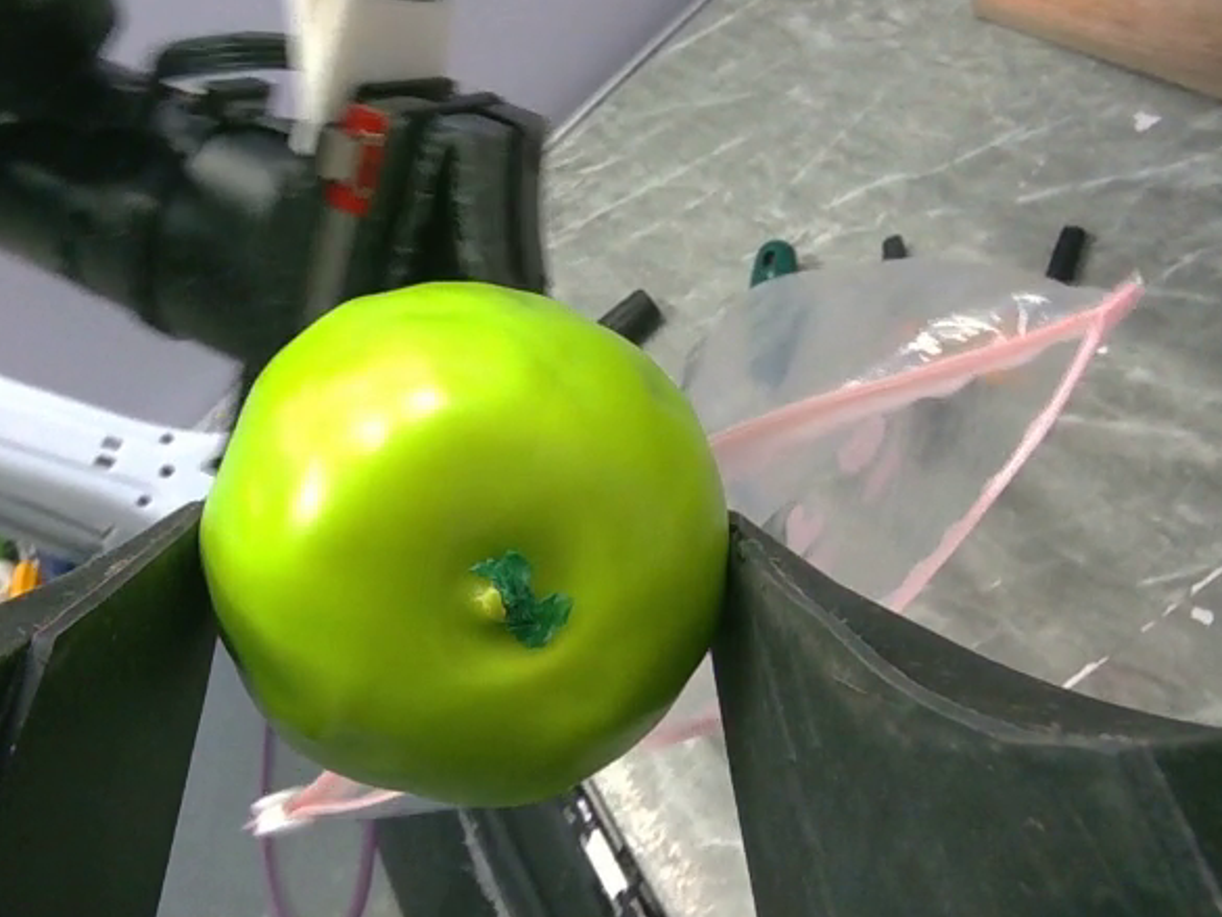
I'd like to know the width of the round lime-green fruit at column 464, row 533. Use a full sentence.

From the image, the width of the round lime-green fruit at column 464, row 533 is estimated at 67 millimetres.

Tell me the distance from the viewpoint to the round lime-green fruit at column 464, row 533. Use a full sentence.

The distance between the lens and the round lime-green fruit at column 464, row 533 is 105 millimetres.

